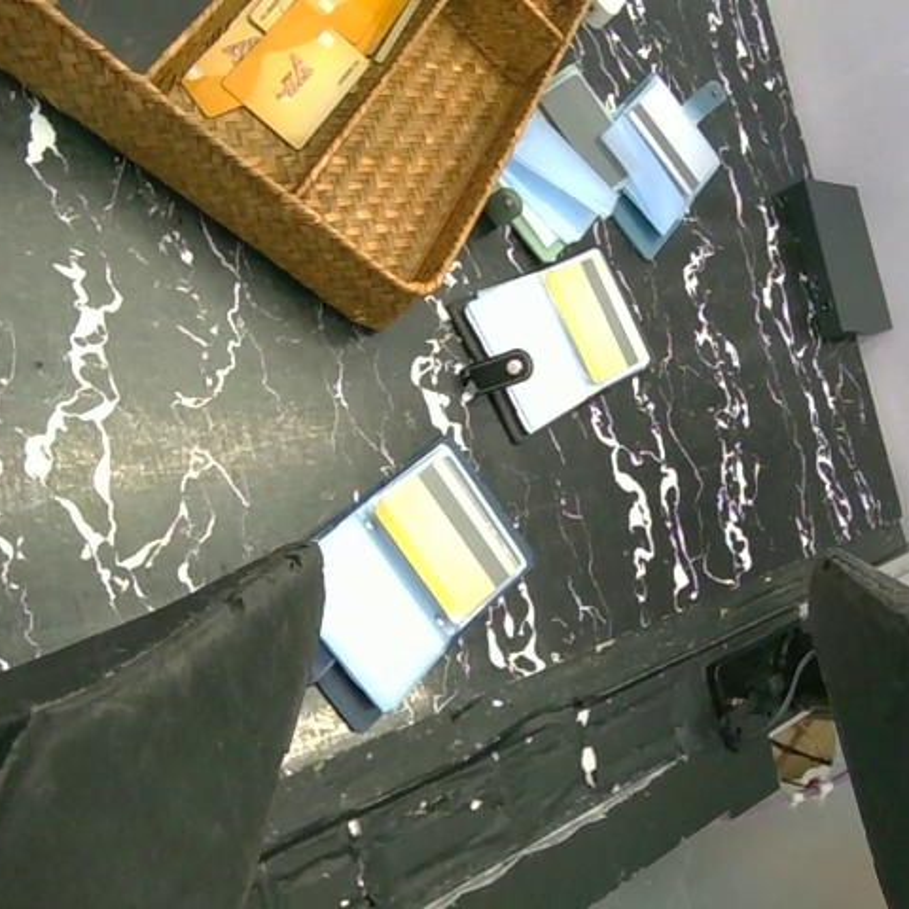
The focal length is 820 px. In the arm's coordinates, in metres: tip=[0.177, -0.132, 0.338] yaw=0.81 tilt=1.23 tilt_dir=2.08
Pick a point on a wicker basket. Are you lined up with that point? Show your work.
Wicker basket: at (358, 207)
Going straight down, the gripper lands at: (132, 623)
Gap right in the image ≈ 0.096 m
Gap up in the image ≈ 0.259 m
Image right, in the arm's axes = (cos(yaw), sin(yaw)) = (cos(0.81), sin(0.81)) = (0.689, 0.724)
Image up, in the arm's axes = (-sin(yaw), cos(yaw)) = (-0.724, 0.689)
Move = gap right × image right + gap up × image up = 0.096 × (0.689, 0.724) + 0.259 × (-0.724, 0.689) = (-0.121, 0.248) m
New position = tip + move = (0.177, -0.132) + (-0.121, 0.248) = (0.056, 0.116) m
Distance to move = √((-0.121)² + 0.248²) = 0.276 m
Lined up (within 0.02 m)? 0.276 ≥ 0.02, so no
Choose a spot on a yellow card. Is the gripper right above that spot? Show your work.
Yellow card: at (203, 80)
Going straight down, the gripper lands at: (132, 623)
Gap right in the image ≈ -0.002 m
Gap up in the image ≈ 0.301 m
Image right, in the arm's axes = (cos(yaw), sin(yaw)) = (cos(0.81), sin(0.81)) = (0.689, 0.724)
Image up, in the arm's axes = (-sin(yaw), cos(yaw)) = (-0.724, 0.689)
Move = gap right × image right + gap up × image up = -0.002 × (0.689, 0.724) + 0.301 × (-0.724, 0.689) = (-0.219, 0.206) m
New position = tip + move = (0.177, -0.132) + (-0.219, 0.206) = (-0.042, 0.074) m
Distance to move = √((-0.219)² + 0.206²) = 0.301 m
Lined up (within 0.02 m)? 0.301 ≥ 0.02, so no
